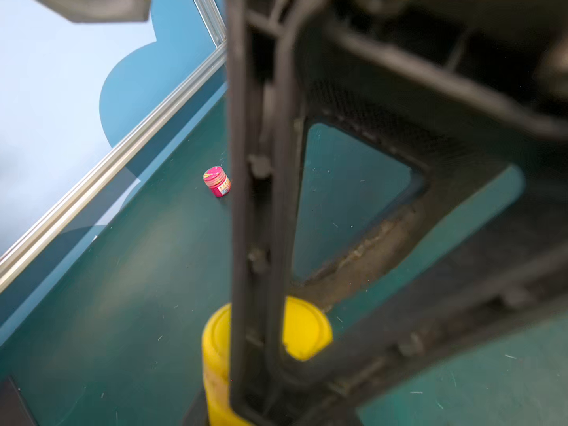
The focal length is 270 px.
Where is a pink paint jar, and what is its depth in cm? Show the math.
Location: (216, 181)
Opposite edges: (209, 169), (225, 193)
Size in the image = sqrt((225 - 209)^2 + (193 - 169)^2) = 29 px
Real size: about 4.2 cm
Distance = focal length * real size / size in the image = 270 * 4.2 / 29 = 39.1 cm
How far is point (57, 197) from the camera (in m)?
0.467
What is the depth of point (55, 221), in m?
0.434
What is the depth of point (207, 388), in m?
0.072
